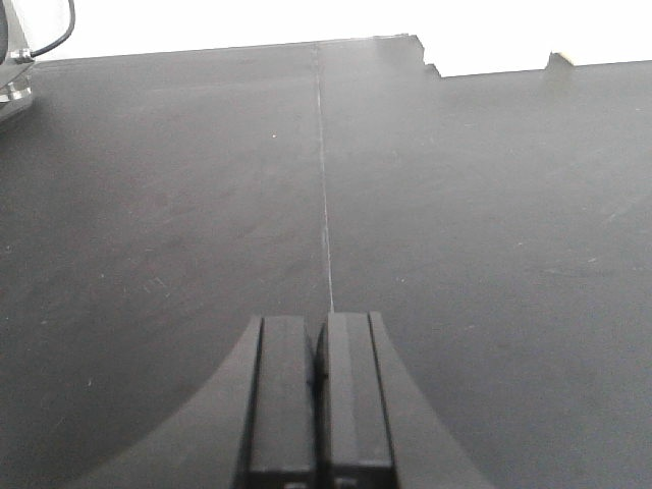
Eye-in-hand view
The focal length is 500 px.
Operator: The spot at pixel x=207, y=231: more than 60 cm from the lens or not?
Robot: No
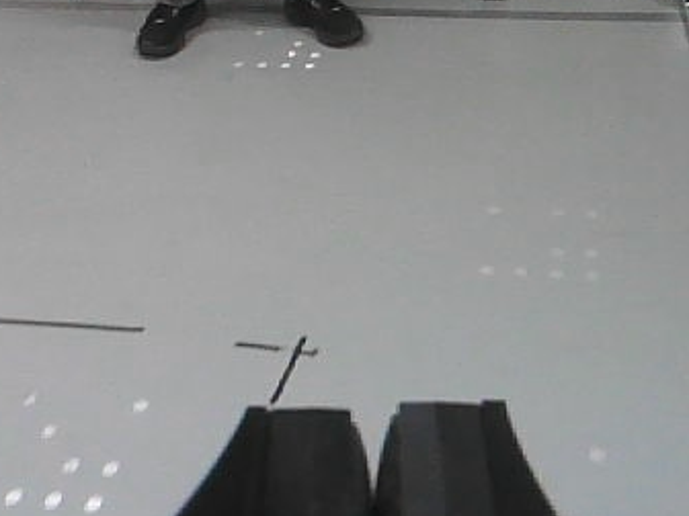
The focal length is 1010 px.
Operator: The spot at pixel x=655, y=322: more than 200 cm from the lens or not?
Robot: No
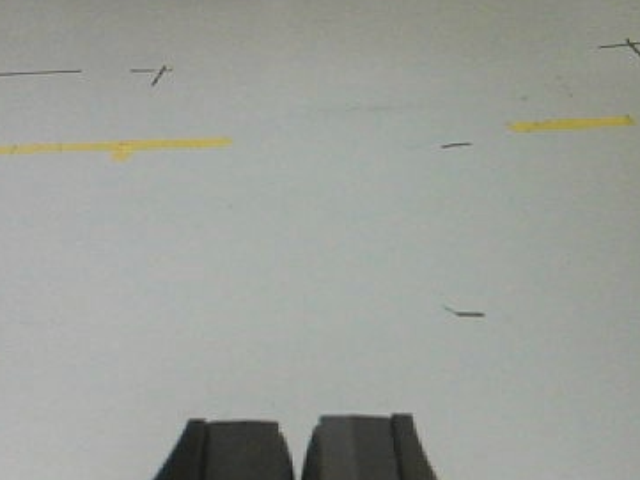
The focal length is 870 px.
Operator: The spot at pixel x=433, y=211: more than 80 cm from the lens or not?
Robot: Yes
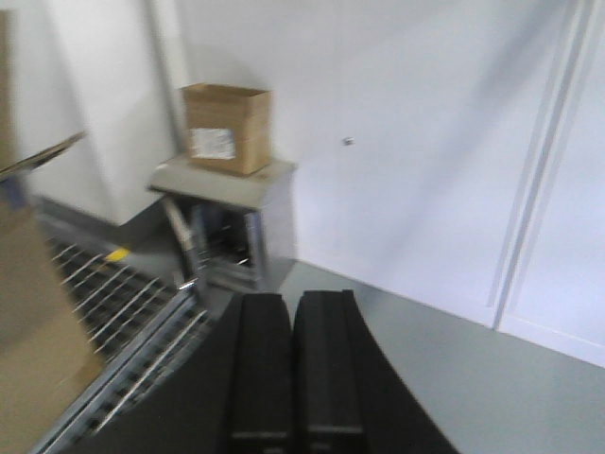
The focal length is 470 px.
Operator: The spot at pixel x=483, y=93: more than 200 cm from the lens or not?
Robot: No
